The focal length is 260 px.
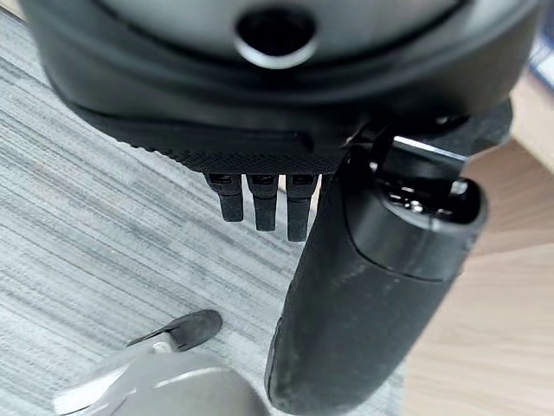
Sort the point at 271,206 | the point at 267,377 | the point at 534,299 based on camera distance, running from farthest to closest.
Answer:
the point at 534,299
the point at 271,206
the point at 267,377

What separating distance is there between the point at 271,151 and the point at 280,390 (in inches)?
3.04

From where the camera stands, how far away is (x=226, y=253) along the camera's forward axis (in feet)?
2.04

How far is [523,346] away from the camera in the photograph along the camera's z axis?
0.43 m

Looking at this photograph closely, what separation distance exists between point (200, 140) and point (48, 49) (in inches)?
1.16

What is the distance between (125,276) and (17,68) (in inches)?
20.08

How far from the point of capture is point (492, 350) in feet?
1.53

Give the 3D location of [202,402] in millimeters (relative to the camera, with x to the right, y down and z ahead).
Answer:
(-55, 116, 166)

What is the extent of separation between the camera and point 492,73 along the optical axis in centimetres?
4.5

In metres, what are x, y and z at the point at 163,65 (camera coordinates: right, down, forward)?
(-0.022, -0.026, 0.045)

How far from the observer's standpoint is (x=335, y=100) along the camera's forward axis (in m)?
0.05

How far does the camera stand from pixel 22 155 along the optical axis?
525 millimetres

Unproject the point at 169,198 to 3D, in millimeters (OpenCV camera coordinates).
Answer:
(-276, -44, 602)

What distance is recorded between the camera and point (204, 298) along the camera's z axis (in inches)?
23.06

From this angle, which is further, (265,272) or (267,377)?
(265,272)

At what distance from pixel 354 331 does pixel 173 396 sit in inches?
6.49

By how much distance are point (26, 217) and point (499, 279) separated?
3.032 ft

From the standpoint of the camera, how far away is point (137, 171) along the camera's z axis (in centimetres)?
59.2

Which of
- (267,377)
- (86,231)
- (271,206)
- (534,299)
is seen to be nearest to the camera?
(267,377)

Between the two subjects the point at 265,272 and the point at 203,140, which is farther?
the point at 265,272

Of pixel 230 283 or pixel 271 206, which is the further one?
pixel 230 283

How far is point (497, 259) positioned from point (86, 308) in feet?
2.67

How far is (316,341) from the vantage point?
0.07 meters
